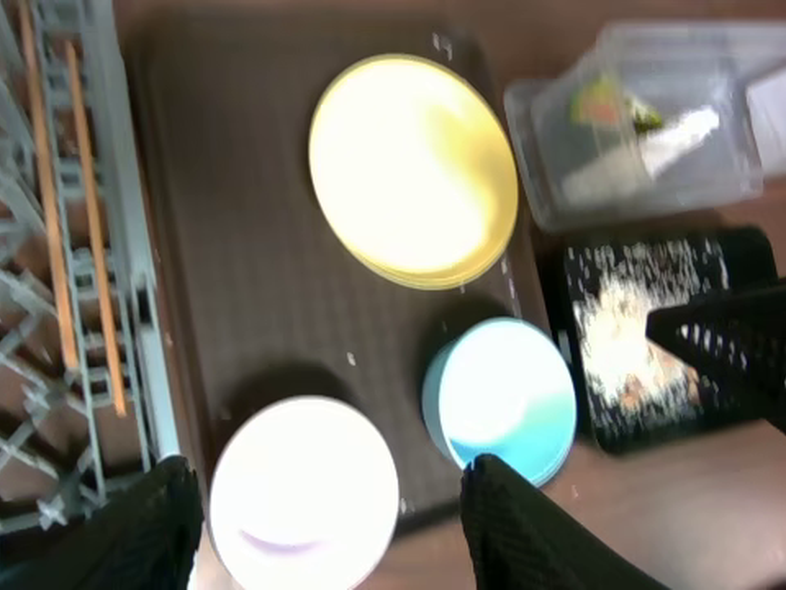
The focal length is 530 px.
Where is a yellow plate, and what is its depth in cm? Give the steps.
Position in the image: (413, 172)
Edges: (413, 56), (413, 285)
Apparent span = 285 - 56 = 229 px
True span ≈ 18.8 cm
Distance = focal length · true span / apparent span = 530 · 18.8 / 229 = 43.5 cm
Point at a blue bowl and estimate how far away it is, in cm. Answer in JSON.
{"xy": [496, 385], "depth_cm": 43.3}
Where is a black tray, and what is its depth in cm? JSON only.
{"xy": [290, 325], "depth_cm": 38.3}
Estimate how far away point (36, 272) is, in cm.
33.0
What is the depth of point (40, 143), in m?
0.322
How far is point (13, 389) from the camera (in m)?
0.314
